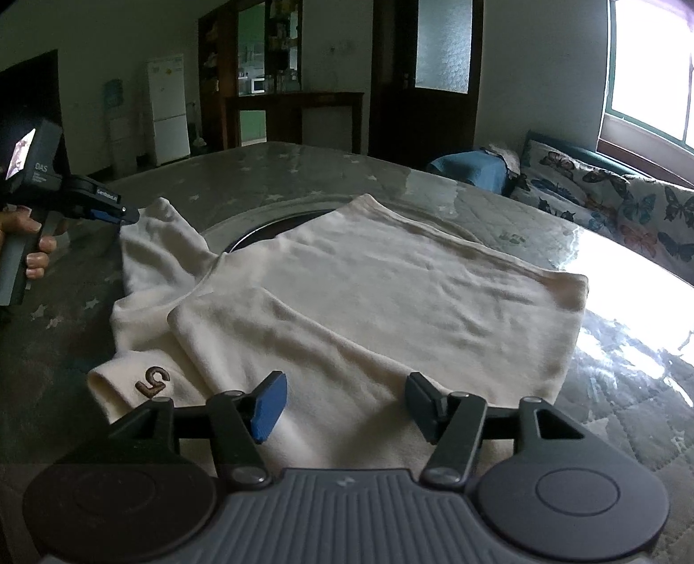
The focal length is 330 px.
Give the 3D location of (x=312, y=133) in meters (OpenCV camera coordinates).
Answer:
(-0.316, -1.365, 2.802)

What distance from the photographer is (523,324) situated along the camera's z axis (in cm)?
22.7

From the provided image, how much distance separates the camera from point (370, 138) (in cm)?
247.6

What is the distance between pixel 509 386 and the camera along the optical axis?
0.584ft

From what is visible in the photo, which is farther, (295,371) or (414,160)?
(414,160)

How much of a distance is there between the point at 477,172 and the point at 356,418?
129.8 centimetres

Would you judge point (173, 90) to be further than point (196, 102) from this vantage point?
No

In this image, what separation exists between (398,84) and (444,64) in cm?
42.0

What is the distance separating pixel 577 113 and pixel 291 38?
108.71 inches

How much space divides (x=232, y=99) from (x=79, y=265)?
255.5cm

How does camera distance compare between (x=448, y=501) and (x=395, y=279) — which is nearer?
(x=448, y=501)

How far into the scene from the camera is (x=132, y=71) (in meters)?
3.027

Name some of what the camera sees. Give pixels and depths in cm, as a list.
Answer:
- round inset plate (265, 229): 36.5 cm

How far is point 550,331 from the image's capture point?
0.716 feet

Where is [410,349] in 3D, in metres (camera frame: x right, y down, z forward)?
(0.041, 0.044, 0.210)

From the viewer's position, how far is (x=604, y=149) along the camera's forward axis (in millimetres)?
1454

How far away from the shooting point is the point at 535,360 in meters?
0.195

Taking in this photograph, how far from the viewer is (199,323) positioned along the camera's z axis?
0.205 metres
